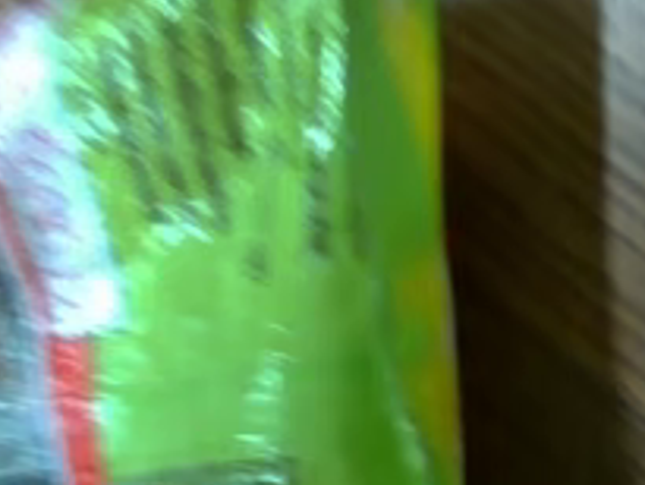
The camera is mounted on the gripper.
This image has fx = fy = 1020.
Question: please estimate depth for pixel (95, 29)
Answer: 13.7 centimeters.

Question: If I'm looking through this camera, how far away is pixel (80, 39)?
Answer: 13.8 centimeters.

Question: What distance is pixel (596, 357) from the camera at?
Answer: 12.7 centimeters.

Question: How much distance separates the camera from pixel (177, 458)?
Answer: 12.8 centimeters.

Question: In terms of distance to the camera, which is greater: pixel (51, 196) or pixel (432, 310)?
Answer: Pixel (51, 196).

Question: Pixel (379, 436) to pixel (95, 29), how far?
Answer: 6.5 centimeters.

